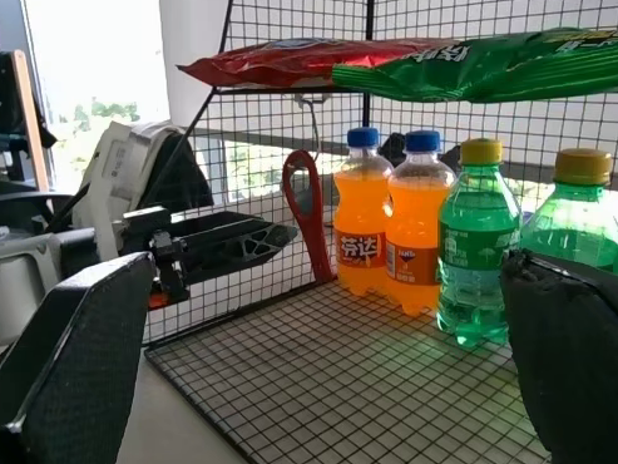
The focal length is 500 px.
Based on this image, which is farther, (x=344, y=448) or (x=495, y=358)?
(x=495, y=358)

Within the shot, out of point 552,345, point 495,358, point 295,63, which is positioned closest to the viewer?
point 552,345

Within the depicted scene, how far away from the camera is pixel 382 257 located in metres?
0.47

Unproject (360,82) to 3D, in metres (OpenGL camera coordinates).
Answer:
(0.025, 0.072, -0.239)

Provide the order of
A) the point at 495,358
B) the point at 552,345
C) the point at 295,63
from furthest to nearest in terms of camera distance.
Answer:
1. the point at 495,358
2. the point at 295,63
3. the point at 552,345

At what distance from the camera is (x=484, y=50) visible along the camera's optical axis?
0.21 m

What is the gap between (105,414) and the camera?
73 mm

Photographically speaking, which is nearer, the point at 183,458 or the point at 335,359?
the point at 183,458

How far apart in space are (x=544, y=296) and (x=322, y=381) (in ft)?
0.98

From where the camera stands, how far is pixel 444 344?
407 millimetres

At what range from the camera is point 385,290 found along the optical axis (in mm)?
474

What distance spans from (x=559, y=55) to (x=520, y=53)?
0.02 meters

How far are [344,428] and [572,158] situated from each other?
22.2cm

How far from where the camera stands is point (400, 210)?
17.02 inches

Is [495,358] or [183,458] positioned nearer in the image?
[183,458]

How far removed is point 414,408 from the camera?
13.21 inches

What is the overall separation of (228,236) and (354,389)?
14.2 cm

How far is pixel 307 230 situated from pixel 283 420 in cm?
12.9

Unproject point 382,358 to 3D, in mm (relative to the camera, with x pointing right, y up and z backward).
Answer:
(57, -98, -391)

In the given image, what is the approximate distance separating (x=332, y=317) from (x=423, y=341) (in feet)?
0.27

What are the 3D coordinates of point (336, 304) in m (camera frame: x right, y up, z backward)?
(0.026, -0.069, -0.478)

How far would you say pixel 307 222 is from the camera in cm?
35.4

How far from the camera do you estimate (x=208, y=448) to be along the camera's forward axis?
308mm
